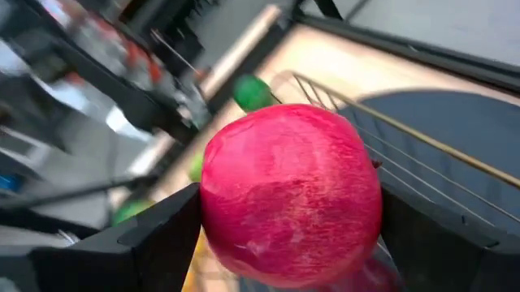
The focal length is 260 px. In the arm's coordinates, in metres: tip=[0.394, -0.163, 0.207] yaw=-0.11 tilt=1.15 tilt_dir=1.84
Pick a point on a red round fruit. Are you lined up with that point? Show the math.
Red round fruit: pixel (291, 191)
Going straight down, the gripper lands at: (286, 192)
Error right in the image ≈ 0.013 m
Error up in the image ≈ -0.012 m
Image right, in the arm's axes = (cos(yaw), sin(yaw)) = (cos(-0.11), sin(-0.11)) = (0.994, -0.110)
Image up, in the arm's axes = (-sin(yaw), cos(yaw)) = (0.110, 0.994)
Move = error right × image right + error up × image up = 0.013 × (0.994, -0.110) + (-0.012) × (0.110, 0.994) = (0.012, -0.013) m
Target = tip + move = (0.394, -0.163) + (0.012, -0.013) = (0.406, -0.176) m
Distance to move = √(0.012² + (-0.013)²) = 0.018 m
Lined up (within 0.02 m)? 0.018 < 0.02, so yes
